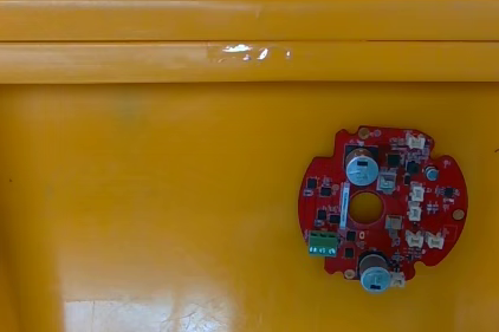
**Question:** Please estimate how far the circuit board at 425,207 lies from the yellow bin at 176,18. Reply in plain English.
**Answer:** The circuit board at 425,207 and the yellow bin at 176,18 are 16.5 cm apart.

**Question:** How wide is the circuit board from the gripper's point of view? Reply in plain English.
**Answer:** Edge to edge, the circuit board spans 8.6 cm.

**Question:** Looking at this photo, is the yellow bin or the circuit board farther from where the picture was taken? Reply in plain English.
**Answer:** Of the yellow bin and the circuit board, the one farther from the camera is the circuit board.

